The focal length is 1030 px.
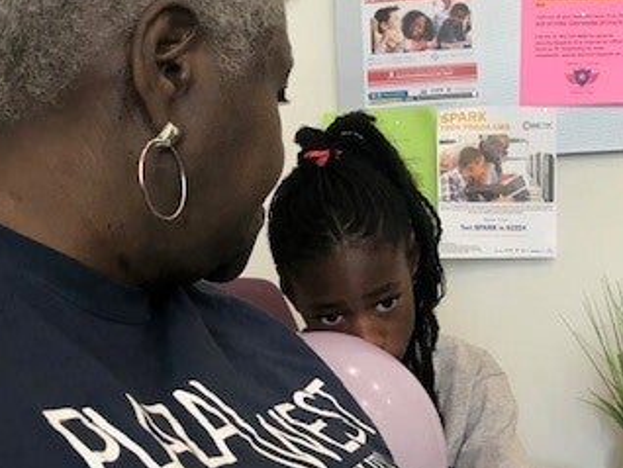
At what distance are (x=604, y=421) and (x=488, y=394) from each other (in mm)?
621

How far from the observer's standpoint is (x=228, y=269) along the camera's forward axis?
0.85m

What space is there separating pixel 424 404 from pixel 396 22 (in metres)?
1.04

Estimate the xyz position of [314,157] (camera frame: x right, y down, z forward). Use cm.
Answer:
(0, -12, 156)

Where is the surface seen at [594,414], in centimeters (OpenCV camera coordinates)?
(56, 36, 202)

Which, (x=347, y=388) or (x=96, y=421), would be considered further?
(x=347, y=388)

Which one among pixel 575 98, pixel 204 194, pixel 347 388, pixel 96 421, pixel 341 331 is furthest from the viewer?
pixel 575 98

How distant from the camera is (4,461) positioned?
575mm

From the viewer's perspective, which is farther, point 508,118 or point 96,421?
point 508,118

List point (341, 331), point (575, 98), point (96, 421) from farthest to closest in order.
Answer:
1. point (575, 98)
2. point (341, 331)
3. point (96, 421)

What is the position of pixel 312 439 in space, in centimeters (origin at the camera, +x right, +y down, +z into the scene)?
(0, 17, 83)

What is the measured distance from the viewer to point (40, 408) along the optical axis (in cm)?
62

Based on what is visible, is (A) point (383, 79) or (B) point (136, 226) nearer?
(B) point (136, 226)

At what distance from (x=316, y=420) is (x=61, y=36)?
377mm

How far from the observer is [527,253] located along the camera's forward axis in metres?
2.00

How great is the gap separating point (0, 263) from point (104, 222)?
8 centimetres

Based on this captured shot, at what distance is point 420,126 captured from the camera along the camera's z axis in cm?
204

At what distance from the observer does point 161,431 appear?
680 mm

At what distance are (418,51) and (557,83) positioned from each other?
278 millimetres

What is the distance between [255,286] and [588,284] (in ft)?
2.26

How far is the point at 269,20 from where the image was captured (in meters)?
0.80

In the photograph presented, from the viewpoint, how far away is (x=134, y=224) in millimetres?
741

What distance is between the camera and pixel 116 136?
2.39ft
